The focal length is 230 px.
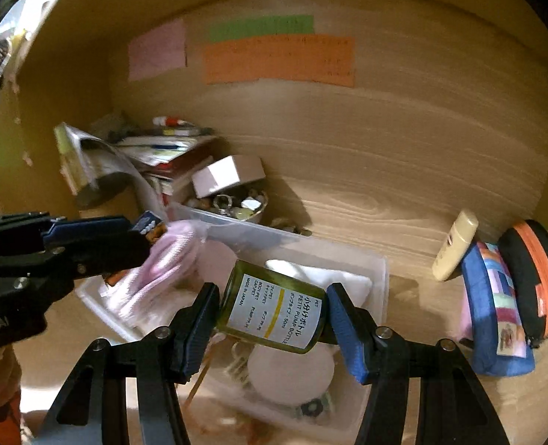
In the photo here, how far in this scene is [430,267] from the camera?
27.1 centimetres

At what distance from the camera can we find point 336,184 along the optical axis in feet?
0.969

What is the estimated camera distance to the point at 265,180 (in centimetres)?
33.3

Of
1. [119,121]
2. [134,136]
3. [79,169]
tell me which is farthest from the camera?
[119,121]

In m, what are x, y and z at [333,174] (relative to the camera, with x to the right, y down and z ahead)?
(0.078, -0.064, 0.289)

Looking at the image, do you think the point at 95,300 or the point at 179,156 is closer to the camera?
the point at 95,300

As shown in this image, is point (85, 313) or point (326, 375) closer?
point (326, 375)

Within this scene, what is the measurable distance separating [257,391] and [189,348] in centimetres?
10.8

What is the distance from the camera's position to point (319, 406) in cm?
13.9

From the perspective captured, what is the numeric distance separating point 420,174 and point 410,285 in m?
0.142

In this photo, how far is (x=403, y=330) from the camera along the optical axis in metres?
0.201

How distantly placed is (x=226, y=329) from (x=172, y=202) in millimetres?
210

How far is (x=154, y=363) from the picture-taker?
55 millimetres

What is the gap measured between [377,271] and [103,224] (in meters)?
0.222

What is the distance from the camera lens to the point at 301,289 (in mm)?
108

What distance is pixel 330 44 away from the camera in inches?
7.68

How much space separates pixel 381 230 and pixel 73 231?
34.0 centimetres

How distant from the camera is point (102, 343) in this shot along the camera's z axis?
5.9cm

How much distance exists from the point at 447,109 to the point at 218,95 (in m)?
0.297

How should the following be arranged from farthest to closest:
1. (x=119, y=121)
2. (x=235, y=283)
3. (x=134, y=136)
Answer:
1. (x=119, y=121)
2. (x=134, y=136)
3. (x=235, y=283)

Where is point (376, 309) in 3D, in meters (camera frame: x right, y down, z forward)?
(0.083, 0.069, 0.163)

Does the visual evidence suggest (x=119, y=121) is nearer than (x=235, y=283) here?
No

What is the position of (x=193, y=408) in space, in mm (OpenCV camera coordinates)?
(-71, 163, 143)
